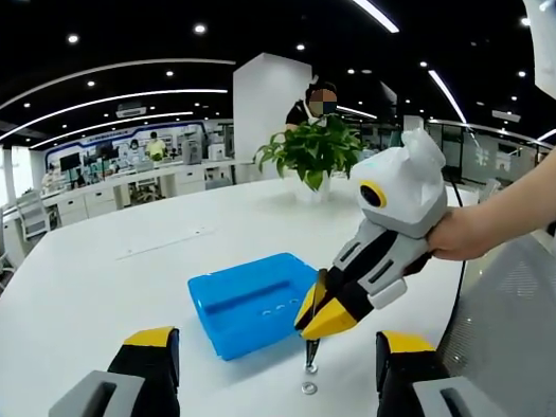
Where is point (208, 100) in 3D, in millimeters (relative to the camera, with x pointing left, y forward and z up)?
(1701, 4826, 2674)

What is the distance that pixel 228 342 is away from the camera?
19.6 centimetres

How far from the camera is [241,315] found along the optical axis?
11.01 inches

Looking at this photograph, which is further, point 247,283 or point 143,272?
point 143,272

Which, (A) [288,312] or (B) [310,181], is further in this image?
(B) [310,181]

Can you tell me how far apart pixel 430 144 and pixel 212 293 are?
0.315 meters

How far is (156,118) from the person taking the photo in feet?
14.574

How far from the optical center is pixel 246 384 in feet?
0.578

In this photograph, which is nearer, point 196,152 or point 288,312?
point 288,312

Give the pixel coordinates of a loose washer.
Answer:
(309, 385)

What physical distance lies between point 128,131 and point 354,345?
5.662 meters

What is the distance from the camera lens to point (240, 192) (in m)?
1.056

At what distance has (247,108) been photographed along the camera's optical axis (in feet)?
10.093

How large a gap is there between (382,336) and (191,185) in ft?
9.166

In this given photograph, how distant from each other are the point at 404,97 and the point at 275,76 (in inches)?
128.76

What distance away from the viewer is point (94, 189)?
1845 millimetres

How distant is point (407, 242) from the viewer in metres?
0.162

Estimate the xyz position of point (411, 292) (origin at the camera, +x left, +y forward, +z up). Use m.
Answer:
(-0.220, 0.302, -0.135)
